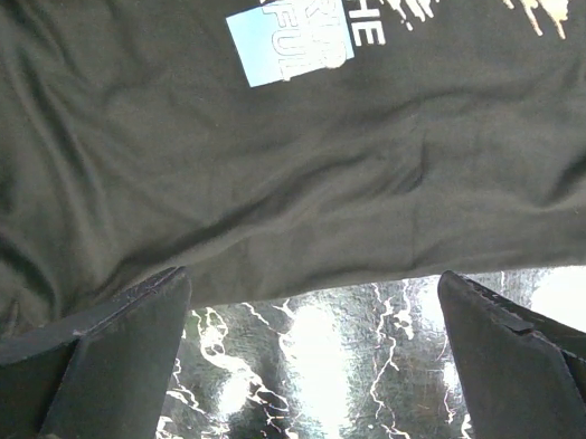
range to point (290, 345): 0.295 m
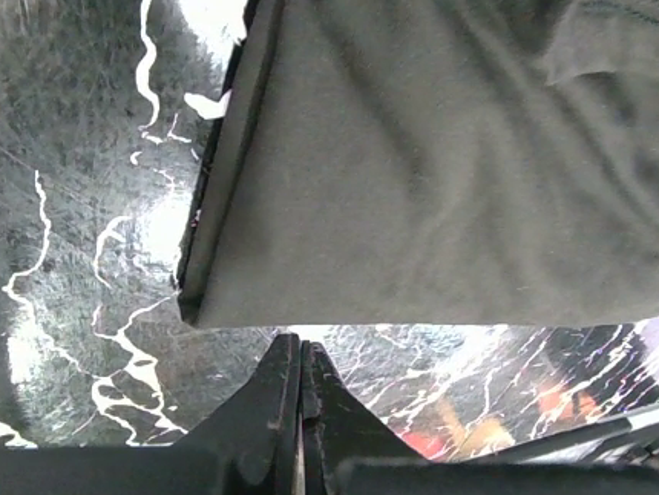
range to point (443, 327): 0.270 m
